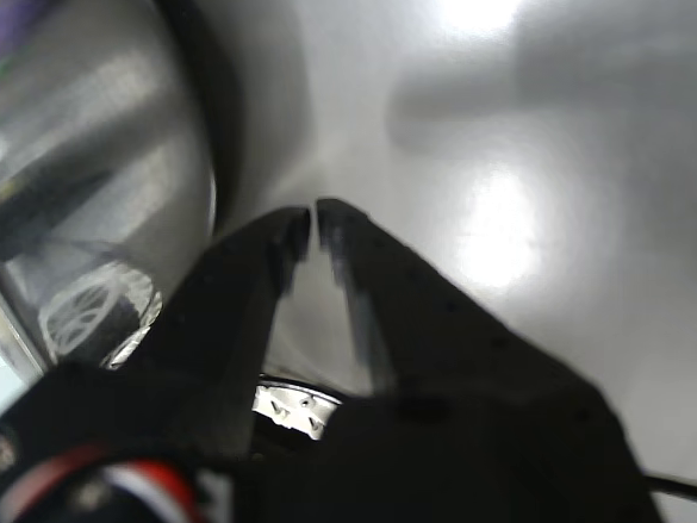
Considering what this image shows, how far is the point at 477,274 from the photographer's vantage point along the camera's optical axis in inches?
6.10

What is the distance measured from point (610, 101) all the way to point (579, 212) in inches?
1.28

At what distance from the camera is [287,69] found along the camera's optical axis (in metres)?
0.144

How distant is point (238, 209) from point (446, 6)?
0.391ft

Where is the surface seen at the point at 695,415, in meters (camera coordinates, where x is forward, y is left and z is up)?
(0.136, -0.121, -0.054)

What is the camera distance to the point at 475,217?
14.2 cm

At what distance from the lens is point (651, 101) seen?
3.70 inches

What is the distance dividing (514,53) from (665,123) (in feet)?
0.130

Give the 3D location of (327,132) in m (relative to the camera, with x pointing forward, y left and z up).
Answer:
(0.152, 0.006, 0.039)

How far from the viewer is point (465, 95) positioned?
0.396ft

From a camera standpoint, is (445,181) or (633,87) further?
(445,181)

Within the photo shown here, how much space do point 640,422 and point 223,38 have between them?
0.195 metres

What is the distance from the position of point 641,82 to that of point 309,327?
0.170 m

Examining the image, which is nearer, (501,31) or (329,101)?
(501,31)

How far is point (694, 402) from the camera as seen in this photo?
13.3cm

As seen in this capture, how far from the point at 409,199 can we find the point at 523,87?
52mm

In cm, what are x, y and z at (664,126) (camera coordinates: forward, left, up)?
(9.5, -7.3, 3.1)

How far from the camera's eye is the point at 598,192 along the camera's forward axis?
0.116 m

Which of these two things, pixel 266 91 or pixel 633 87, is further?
pixel 266 91

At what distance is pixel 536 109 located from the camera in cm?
11.2

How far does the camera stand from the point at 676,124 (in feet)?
0.305
